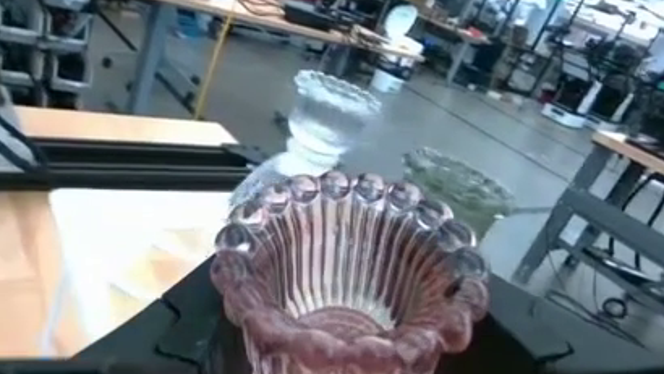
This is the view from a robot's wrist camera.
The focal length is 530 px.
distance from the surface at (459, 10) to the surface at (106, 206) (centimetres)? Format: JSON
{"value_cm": 601.7}
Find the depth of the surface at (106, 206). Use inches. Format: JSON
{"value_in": 8.7}
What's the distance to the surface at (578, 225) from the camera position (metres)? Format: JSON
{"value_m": 2.742}
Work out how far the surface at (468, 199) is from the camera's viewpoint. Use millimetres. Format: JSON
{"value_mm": 172}
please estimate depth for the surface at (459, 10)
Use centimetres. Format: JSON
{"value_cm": 573.6}
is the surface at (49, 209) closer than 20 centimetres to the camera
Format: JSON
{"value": false}
